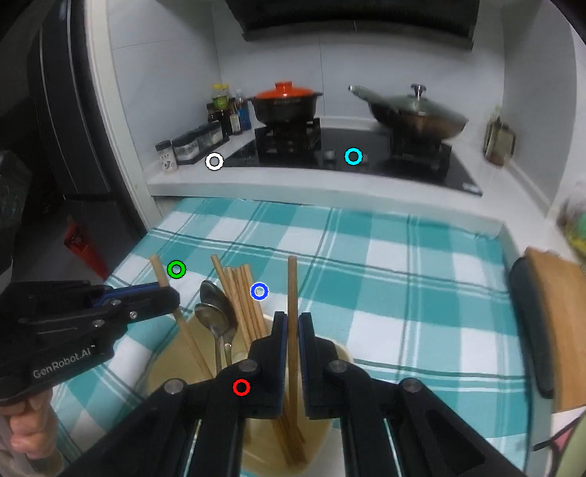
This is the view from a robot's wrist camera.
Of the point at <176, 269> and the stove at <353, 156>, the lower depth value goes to the point at <176, 269>.
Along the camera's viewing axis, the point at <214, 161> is 28.8 inches out.
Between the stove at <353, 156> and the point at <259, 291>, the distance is 18.5 inches.
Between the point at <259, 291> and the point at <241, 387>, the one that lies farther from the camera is the point at <259, 291>.
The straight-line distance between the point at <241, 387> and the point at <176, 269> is 17.3 inches.
